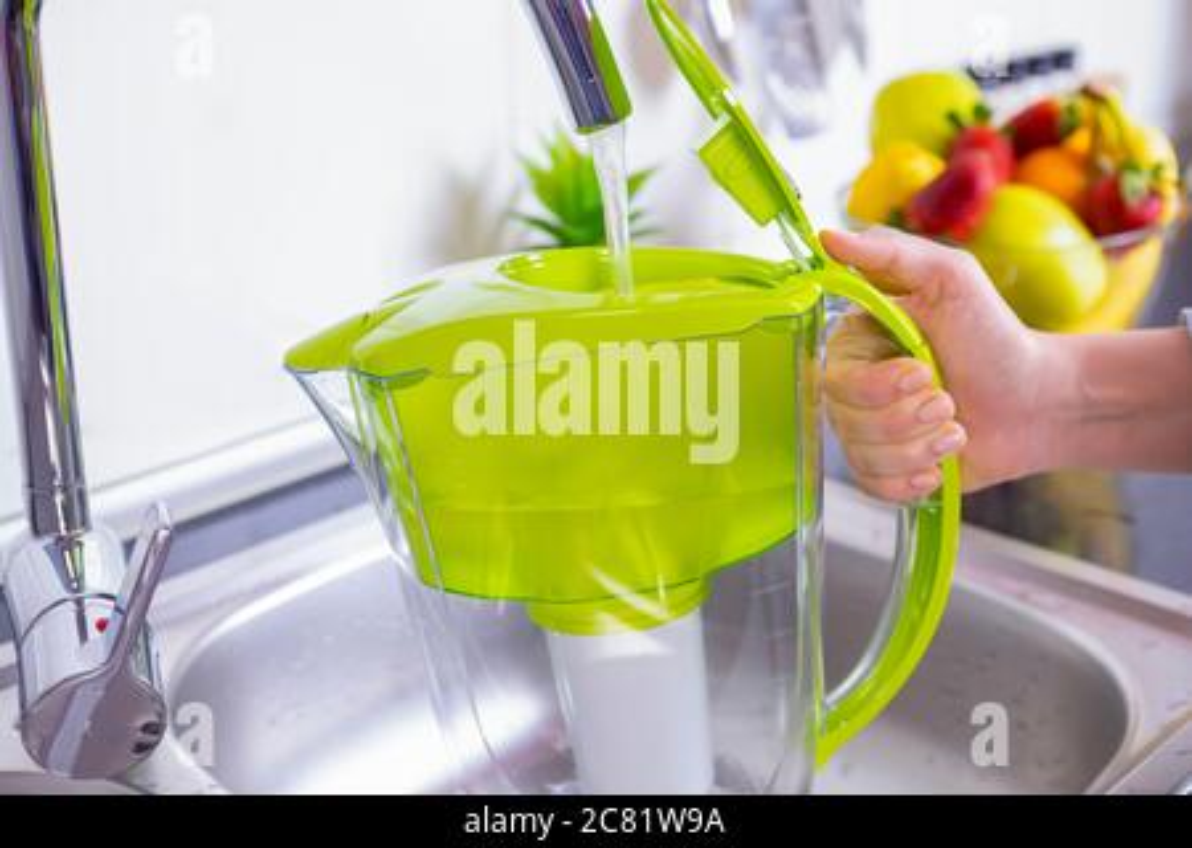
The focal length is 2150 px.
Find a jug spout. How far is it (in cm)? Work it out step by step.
Location: (337, 390)
Edges: (321, 335), (372, 494)
Size in the image = sqrt((372 - 321)^2 + (494 - 335)^2) = 167 px
Physical size ≈ 6.2 cm
Distance = focal length * physical size / size in the image = 2150 * 6.2 / 167 = 79.8 cm
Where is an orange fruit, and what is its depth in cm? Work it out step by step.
Location: (1058, 176)
Edges: (1023, 160), (1087, 189)
Size in the image = sqrt((1087 - 1023)^2 + (189 - 160)^2) = 70 px
Physical size ≈ 4.0 cm
Distance = focal length * physical size / size in the image = 2150 * 4.0 / 70 = 122.9 cm
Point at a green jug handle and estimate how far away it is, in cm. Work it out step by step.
Location: (912, 555)
Edges: (827, 761), (907, 316)
Size in the image = sqrt((907 - 827)^2 + (761 - 316)^2) = 452 px
Physical size ≈ 17.8 cm
Distance = focal length * physical size / size in the image = 2150 * 17.8 / 452 = 84.7 cm
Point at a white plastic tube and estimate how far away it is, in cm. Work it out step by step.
Location: (639, 708)
Edges: (615, 634), (666, 793)
Size in the image = sqrt((666 - 615)^2 + (793 - 634)^2) = 167 px
Physical size ≈ 6.2 cm
Distance = focal length * physical size / size in the image = 2150 * 6.2 / 167 = 79.8 cm
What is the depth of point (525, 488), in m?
0.756
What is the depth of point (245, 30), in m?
1.050
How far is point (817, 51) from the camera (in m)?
1.381
